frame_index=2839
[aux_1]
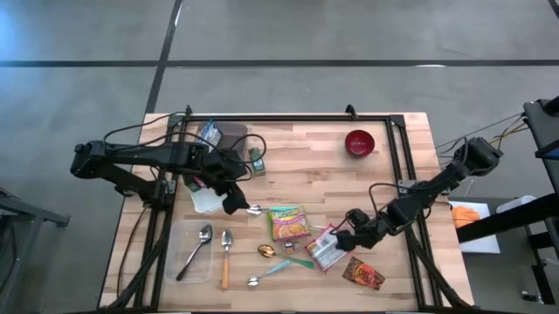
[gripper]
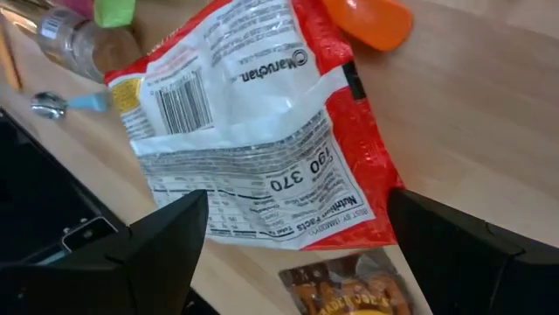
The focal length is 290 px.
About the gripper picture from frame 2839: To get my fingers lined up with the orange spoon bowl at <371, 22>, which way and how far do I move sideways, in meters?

Right 0.024 m.

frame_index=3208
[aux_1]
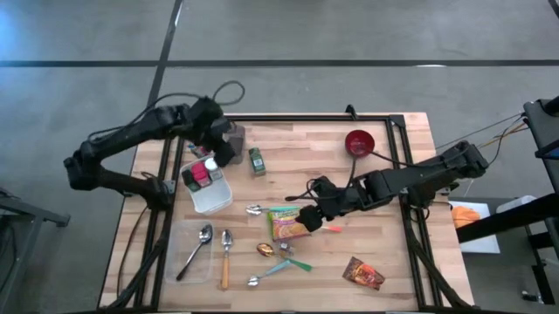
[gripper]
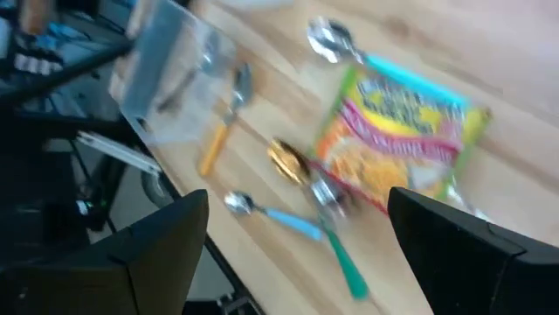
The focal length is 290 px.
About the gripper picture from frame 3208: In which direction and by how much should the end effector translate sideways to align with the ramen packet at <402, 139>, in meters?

Right 0.094 m.

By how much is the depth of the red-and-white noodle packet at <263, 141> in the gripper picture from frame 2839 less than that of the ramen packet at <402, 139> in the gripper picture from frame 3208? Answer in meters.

0.141 m.

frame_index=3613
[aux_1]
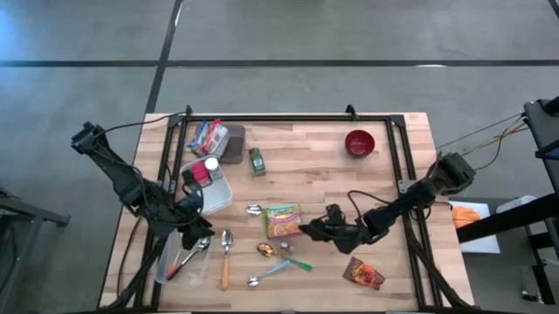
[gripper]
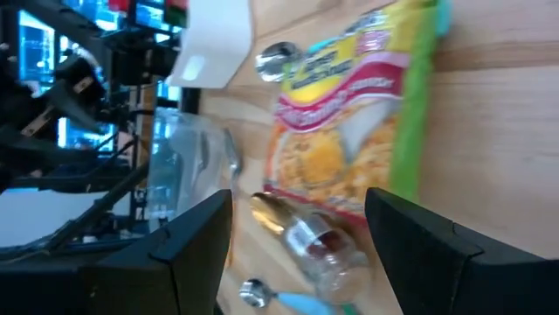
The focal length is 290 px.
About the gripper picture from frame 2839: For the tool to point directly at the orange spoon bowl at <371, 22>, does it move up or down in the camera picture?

Up.

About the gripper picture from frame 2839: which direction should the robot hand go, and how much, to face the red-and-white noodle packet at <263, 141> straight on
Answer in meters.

Left 0.016 m, up 0.025 m.

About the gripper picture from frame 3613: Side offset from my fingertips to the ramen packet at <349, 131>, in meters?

Right 0.026 m.

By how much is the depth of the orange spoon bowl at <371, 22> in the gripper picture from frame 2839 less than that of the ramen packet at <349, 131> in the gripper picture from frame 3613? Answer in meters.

0.044 m.

